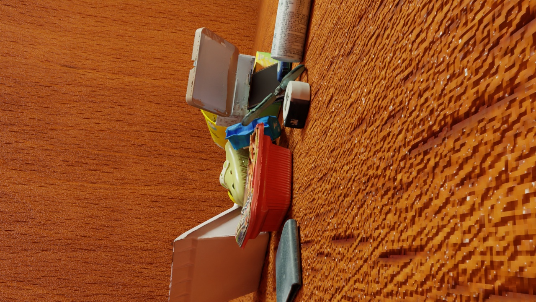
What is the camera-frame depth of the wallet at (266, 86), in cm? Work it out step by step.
Edge pixels: (277, 63), (248, 109)
True span across the line of sight ≈ 12.4 cm
Span in pixels = sqrt((277 - 248)^2 + (109 - 63)^2) = 54 px
Focal length ≈ 380 px
Depth = focal length * true span / span in pixels = 380 * 12.4 / 54 = 87.3 cm
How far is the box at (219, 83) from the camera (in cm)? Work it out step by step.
Edge pixels: (228, 41), (216, 123)
True span across the line of sight ≈ 20.4 cm
Span in pixels = sqrt((228 - 216)^2 + (123 - 41)^2) = 83 px
Depth = focal length * true span / span in pixels = 380 * 20.4 / 83 = 93.4 cm
